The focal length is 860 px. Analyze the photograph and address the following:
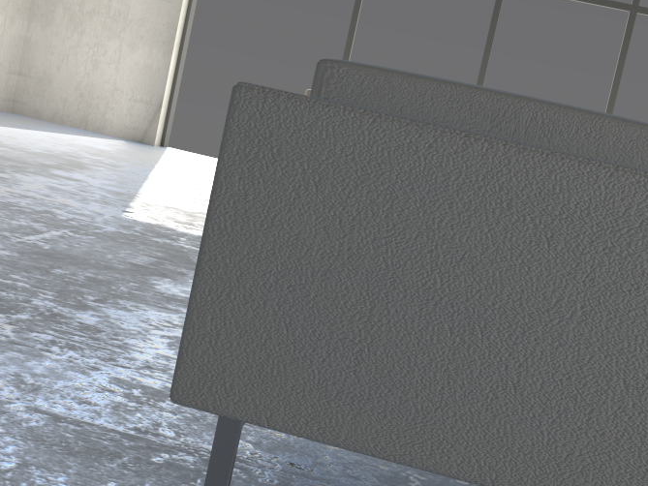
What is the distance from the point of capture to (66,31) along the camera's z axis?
6660 mm

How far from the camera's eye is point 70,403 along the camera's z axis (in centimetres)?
152

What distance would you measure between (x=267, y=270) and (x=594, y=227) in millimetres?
418

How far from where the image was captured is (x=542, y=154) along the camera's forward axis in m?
1.04

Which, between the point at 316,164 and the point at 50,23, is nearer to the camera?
the point at 316,164

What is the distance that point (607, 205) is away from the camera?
3.38 feet

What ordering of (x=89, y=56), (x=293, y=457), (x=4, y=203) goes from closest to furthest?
(x=293, y=457)
(x=4, y=203)
(x=89, y=56)

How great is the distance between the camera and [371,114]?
1078 millimetres

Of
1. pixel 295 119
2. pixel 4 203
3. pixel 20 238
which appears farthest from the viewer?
pixel 4 203

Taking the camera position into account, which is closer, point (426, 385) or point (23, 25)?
point (426, 385)

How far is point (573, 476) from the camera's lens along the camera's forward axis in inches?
42.4

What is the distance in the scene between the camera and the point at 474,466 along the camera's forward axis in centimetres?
110

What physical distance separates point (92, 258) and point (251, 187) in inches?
62.8

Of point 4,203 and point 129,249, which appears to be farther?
point 4,203

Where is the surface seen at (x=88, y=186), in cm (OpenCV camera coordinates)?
(-106, -26, 395)

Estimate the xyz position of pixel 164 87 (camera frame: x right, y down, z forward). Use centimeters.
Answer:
(-121, -118, 655)

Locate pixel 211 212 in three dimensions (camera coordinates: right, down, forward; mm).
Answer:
(-146, -40, 1135)

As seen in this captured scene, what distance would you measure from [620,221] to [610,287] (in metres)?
0.08

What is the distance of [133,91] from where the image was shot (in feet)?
21.7

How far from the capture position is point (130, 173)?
4.70 m

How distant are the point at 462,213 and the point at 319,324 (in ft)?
0.77

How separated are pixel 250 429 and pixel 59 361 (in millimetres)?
415

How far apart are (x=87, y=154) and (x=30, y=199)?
1.91m
